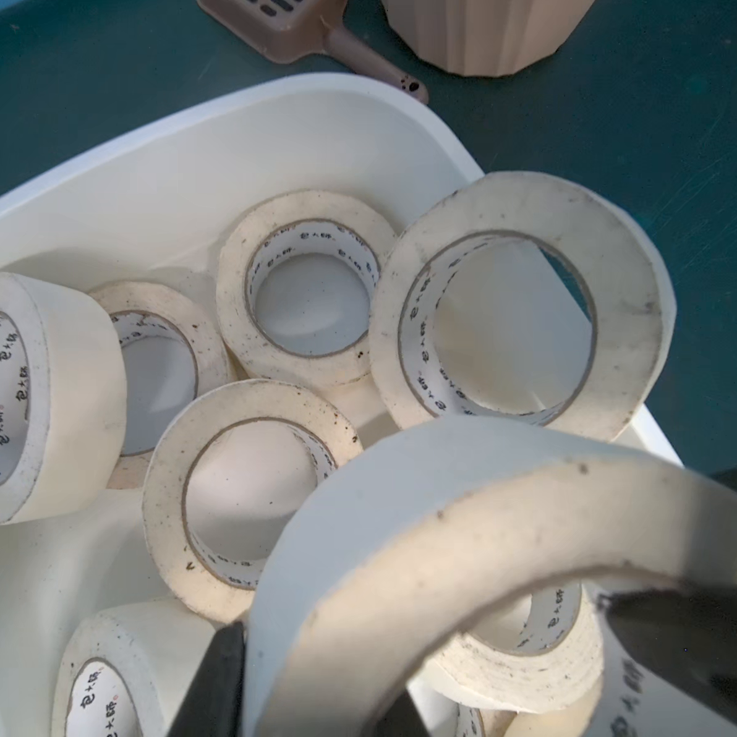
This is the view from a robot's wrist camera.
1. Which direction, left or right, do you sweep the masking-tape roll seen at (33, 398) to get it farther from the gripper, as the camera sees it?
left
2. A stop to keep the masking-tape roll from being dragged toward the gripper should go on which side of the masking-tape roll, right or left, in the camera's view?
right
